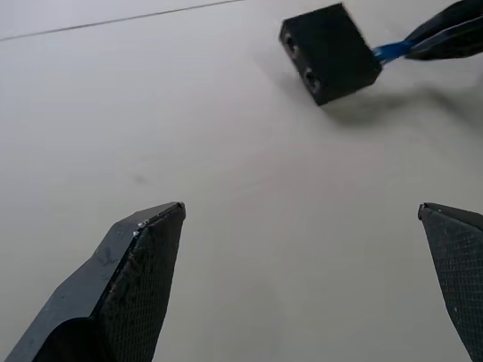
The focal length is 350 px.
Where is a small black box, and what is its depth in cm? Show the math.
Position in the image: (328, 52)
Opposite edges: (297, 69), (359, 34)
Apparent size = sqrt((359 - 297)**2 + (69 - 34)**2) = 71 px
Real size ~ 4.7 cm
Distance = focal length * real size / apparent size = 350 * 4.7 / 71 = 23.2 cm
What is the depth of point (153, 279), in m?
0.075
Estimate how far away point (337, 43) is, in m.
0.225
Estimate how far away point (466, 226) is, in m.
0.080
